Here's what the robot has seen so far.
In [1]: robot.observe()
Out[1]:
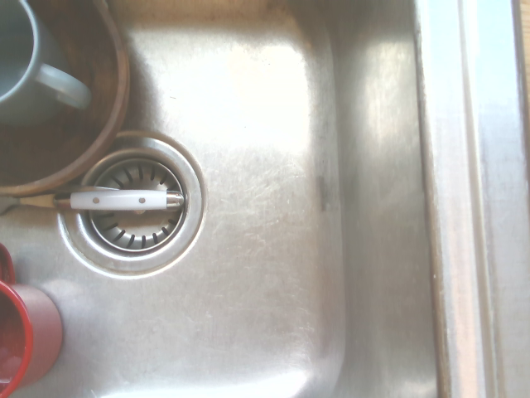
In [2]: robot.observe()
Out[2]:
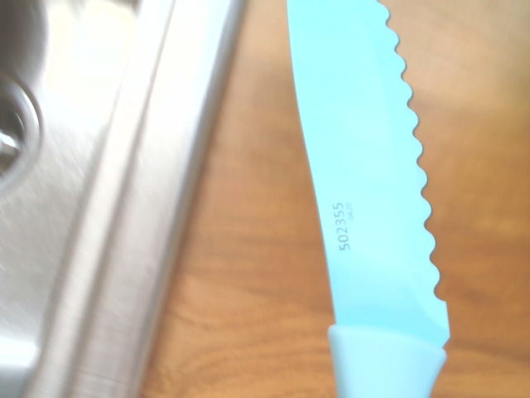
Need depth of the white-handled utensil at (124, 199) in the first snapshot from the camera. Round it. About 41 cm from the camera.
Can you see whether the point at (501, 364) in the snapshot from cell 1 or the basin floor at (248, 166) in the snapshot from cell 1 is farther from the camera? the basin floor at (248, 166) in the snapshot from cell 1
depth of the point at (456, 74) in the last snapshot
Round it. 22 cm.
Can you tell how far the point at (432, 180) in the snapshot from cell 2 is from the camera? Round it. Estimated at 21 cm.
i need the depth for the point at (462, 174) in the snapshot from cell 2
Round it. It's 21 cm away.
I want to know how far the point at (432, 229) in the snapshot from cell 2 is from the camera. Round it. Somewhere near 21 cm.
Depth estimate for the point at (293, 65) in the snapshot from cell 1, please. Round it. That's 43 cm.
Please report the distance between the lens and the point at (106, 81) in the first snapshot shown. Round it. Its depth is about 40 cm.
